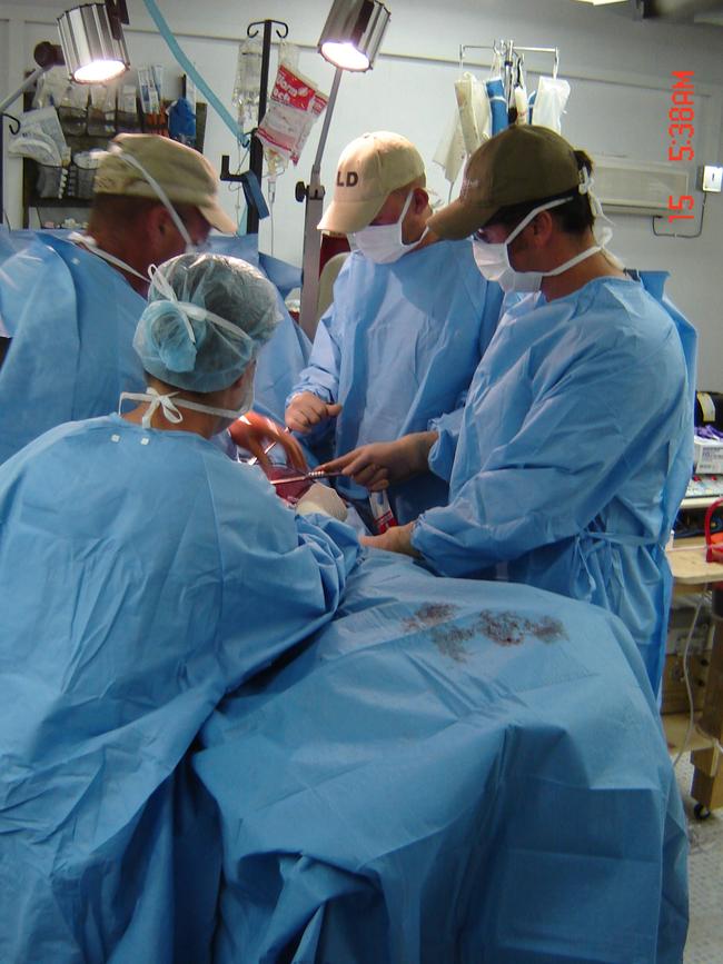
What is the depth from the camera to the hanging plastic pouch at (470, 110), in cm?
286.3
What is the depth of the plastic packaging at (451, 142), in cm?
311.5
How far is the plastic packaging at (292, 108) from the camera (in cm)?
231.2
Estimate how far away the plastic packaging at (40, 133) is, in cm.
260.5
